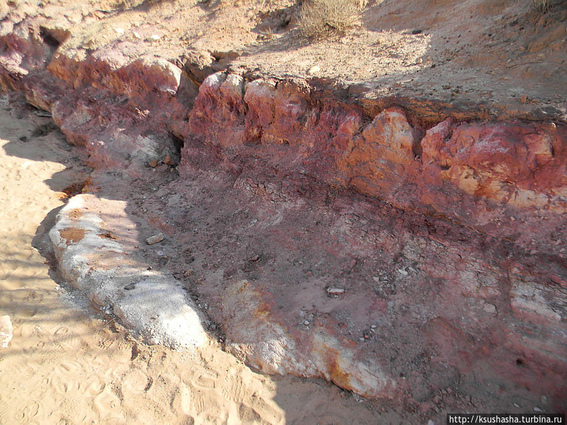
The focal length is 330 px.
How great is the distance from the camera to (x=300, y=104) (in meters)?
3.95

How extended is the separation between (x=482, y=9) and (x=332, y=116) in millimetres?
2468

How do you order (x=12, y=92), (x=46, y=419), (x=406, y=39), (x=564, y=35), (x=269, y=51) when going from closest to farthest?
(x=46, y=419)
(x=564, y=35)
(x=406, y=39)
(x=269, y=51)
(x=12, y=92)

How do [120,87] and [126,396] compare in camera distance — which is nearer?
[126,396]

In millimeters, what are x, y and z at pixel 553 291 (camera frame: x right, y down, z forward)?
(1985, 579, 2453)

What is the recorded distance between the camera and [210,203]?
15.2ft

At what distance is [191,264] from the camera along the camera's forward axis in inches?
152

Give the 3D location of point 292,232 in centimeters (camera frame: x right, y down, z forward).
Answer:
(10, 22, 378)

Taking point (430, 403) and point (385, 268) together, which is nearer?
point (430, 403)

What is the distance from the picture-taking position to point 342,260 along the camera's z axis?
341 centimetres

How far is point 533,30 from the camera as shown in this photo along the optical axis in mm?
3436

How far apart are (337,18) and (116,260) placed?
462 centimetres

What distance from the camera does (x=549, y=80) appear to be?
2.80 m

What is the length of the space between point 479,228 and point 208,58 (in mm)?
4709

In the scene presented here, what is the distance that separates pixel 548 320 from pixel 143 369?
10.3 ft

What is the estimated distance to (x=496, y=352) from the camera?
2.55 metres

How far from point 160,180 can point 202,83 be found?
1.65 metres

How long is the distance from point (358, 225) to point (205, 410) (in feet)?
7.01

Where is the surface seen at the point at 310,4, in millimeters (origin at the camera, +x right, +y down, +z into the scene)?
(452, -3512, 5637)

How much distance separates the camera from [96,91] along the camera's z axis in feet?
20.5

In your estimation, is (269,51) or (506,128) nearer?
(506,128)

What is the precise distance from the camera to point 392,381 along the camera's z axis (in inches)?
103

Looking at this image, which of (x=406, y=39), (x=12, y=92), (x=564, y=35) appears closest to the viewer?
(x=564, y=35)
